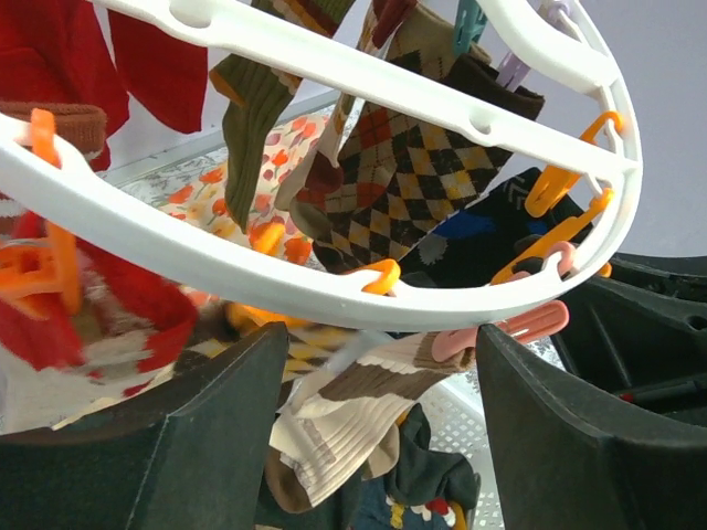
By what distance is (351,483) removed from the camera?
0.41m

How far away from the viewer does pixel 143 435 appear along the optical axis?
0.07 meters

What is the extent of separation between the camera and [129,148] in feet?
2.06

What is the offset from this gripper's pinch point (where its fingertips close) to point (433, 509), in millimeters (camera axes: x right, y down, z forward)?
(71, 222, 312)

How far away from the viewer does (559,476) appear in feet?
0.25

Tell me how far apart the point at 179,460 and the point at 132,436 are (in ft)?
0.05

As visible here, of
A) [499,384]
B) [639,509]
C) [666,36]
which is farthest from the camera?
[666,36]

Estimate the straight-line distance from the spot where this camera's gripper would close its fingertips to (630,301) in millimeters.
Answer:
128

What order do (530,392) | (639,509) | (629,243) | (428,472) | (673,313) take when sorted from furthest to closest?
1. (629,243)
2. (428,472)
3. (673,313)
4. (530,392)
5. (639,509)

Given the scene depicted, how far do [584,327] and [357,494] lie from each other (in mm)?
276

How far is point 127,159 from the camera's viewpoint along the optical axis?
0.63 metres

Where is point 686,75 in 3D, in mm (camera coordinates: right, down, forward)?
(442, -252, 595)

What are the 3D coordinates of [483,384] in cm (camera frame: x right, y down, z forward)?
(3.7, 3.5, 13.4)

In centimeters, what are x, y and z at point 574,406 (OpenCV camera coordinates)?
(3.8, 2.5, 7.9)

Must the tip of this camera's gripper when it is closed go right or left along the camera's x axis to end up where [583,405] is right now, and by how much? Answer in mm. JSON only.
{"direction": "right", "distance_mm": 31}

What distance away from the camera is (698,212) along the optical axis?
2.180 feet

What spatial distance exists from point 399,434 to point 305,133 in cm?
44.5

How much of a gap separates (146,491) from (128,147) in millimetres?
641

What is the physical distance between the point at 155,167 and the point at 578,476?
66.4 centimetres

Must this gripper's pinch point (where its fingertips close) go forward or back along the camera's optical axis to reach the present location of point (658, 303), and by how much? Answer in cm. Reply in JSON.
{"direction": "forward", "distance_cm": 5.2}

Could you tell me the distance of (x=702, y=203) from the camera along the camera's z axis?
656 millimetres

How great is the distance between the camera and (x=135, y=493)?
0.205ft

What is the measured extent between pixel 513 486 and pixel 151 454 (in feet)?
0.25

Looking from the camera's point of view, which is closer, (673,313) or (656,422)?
(656,422)

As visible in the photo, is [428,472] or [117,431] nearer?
[117,431]

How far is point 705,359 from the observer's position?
19.8 centimetres
